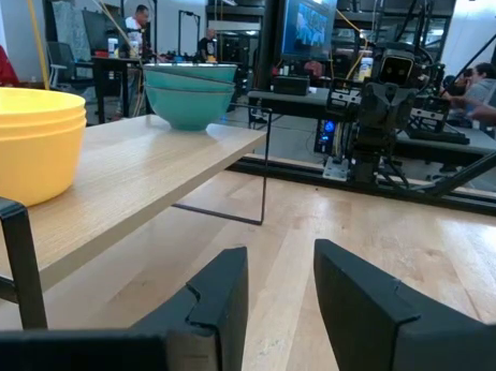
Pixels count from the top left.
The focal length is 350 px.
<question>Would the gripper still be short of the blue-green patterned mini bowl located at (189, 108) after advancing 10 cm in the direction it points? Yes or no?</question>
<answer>Yes</answer>
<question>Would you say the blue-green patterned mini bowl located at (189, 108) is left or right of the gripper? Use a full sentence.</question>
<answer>Horizontally, the blue-green patterned mini bowl located at (189, 108) is offset from the gripper to the left.</answer>
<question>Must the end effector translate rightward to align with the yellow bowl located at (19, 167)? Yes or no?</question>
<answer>No</answer>
